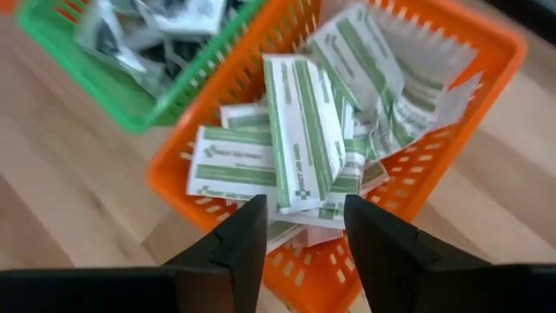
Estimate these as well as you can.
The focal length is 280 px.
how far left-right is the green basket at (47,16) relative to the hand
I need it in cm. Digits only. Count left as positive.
+15.3
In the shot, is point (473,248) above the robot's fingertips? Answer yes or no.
No
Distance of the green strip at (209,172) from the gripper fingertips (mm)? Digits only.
54
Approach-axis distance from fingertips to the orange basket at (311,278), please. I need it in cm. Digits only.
1.2
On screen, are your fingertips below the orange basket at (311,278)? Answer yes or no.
No
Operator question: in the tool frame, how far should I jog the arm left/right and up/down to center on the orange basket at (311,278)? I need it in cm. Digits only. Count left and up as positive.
[-0.3, -4.8]
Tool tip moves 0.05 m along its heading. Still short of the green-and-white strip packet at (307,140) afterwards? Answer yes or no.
No
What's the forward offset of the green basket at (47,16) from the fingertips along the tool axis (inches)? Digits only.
3.6
